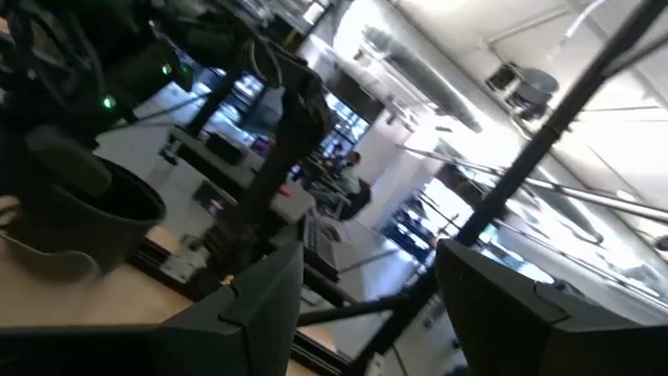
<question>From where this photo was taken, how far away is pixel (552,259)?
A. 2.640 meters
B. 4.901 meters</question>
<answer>B</answer>
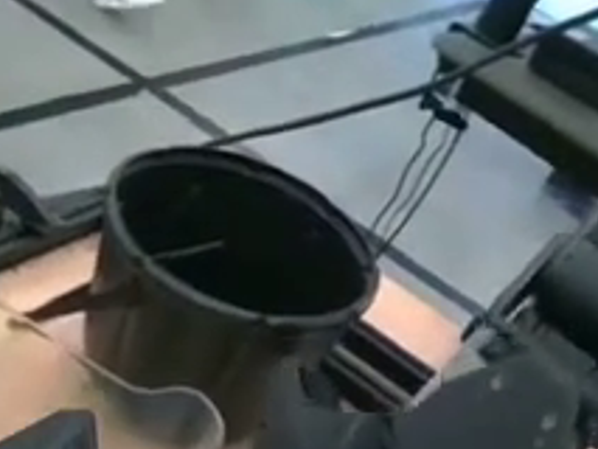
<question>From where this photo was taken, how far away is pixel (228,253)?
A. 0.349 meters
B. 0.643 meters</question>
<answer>B</answer>
